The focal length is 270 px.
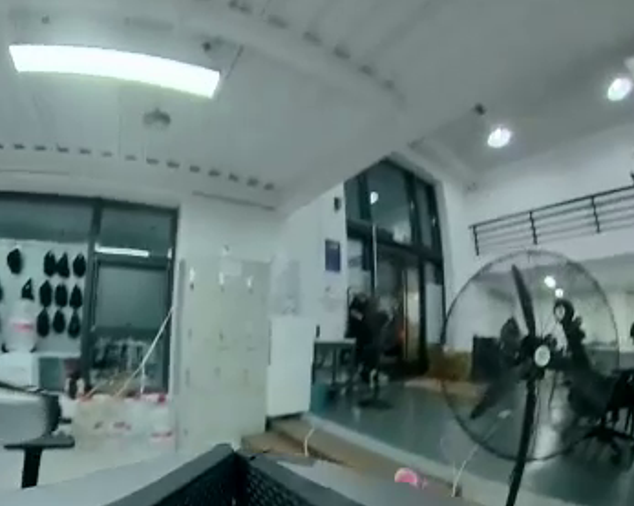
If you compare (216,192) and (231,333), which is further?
(216,192)

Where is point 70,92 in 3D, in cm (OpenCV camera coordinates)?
(-174.7, -138.2, 150.6)

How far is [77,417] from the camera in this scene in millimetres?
1458

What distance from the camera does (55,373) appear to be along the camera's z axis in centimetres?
175.6

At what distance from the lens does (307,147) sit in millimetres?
2807

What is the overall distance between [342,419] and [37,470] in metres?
2.556

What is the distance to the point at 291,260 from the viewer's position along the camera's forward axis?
10.801 ft

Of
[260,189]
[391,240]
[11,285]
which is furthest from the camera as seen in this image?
[391,240]

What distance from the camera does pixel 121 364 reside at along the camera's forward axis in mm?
2212

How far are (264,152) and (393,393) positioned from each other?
349.9 centimetres

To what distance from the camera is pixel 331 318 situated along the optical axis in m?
3.769

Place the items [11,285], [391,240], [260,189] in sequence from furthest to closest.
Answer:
1. [391,240]
2. [260,189]
3. [11,285]

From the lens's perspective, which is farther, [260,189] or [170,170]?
[260,189]

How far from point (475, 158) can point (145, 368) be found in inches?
311.48

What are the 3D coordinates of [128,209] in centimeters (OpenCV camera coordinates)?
(-213.9, -61.0, 277.0)

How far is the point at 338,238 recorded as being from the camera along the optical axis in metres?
4.220

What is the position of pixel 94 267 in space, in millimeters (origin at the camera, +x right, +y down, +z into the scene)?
(-2351, 59, 2342)

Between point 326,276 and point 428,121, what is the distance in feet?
7.602

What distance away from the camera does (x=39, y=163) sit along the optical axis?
1.911 m

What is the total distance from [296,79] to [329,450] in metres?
2.822

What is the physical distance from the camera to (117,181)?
2410 mm

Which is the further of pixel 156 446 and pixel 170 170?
pixel 170 170

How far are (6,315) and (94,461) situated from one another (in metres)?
1.824
